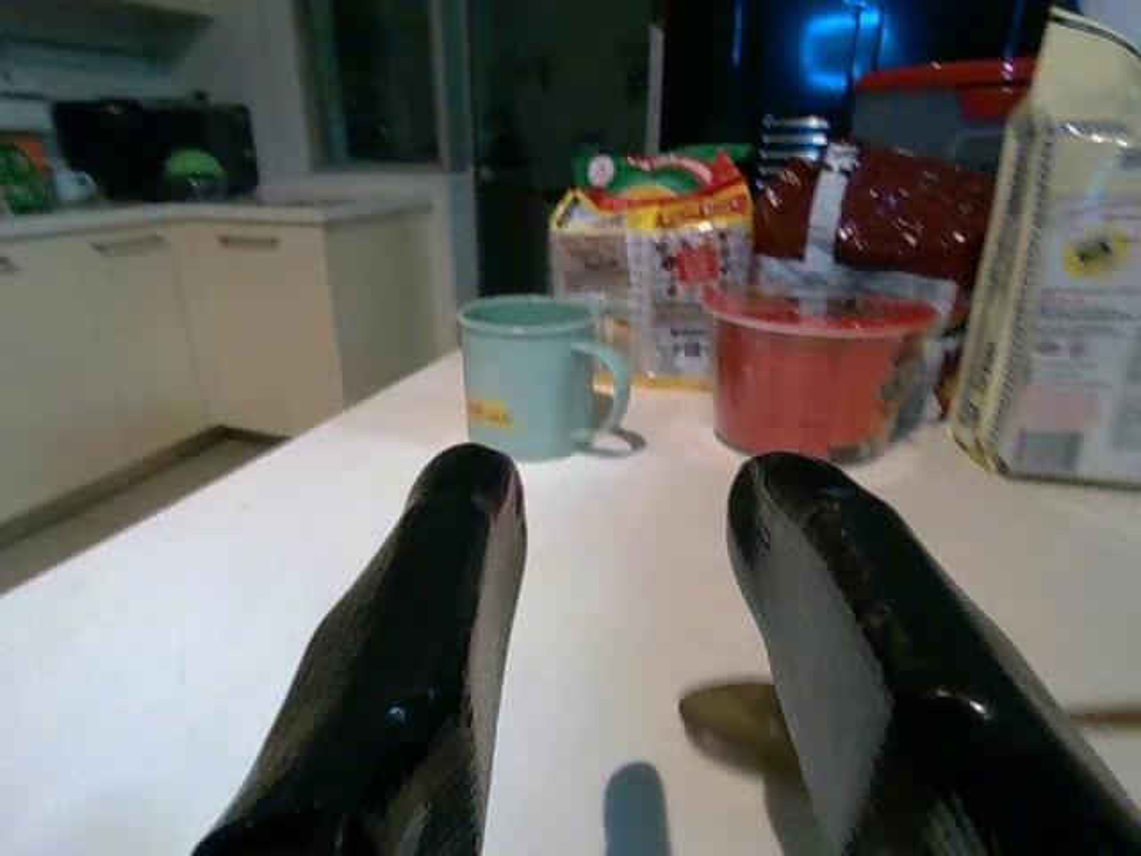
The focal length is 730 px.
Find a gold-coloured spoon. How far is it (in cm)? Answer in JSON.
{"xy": [740, 719], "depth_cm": 22.5}
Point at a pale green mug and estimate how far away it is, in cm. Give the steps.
Location: (526, 377)
Edge pixels: (463, 383), (629, 369)
Size in the image = √((629 - 463)² + (383 - 369)²) = 167 px
Real size ≈ 9.6 cm
Depth = focal length × real size / size in the image = 730 × 9.6 / 167 = 42.0 cm
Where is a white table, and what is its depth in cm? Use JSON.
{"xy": [216, 625], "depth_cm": 28.3}
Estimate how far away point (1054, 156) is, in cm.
34.3
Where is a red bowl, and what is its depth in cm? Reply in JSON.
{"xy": [812, 373], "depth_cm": 38.0}
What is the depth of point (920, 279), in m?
0.438
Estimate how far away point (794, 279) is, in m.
0.482
